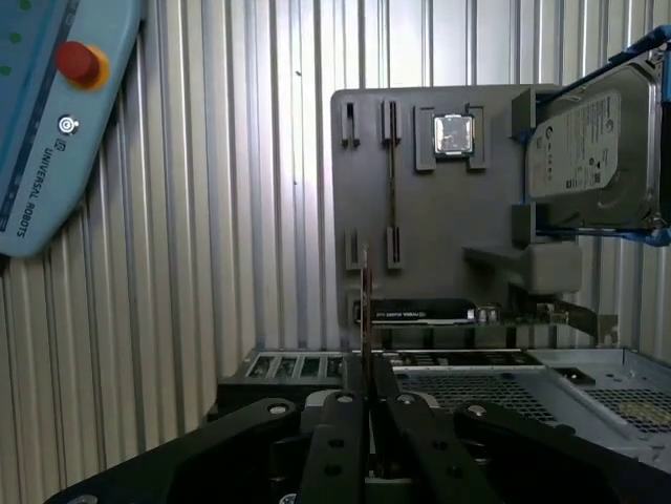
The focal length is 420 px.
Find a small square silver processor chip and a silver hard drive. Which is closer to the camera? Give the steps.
Small square silver processor chip: at (453, 133), depth: about 35.3 cm
Silver hard drive: at (587, 142), depth: about 27.6 cm
Depths: 27.6 < 35.3
Closer: silver hard drive
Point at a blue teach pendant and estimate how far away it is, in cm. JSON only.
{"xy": [51, 105], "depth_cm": 33.8}
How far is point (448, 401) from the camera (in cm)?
27.9
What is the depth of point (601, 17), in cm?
36.5
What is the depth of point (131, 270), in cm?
38.8
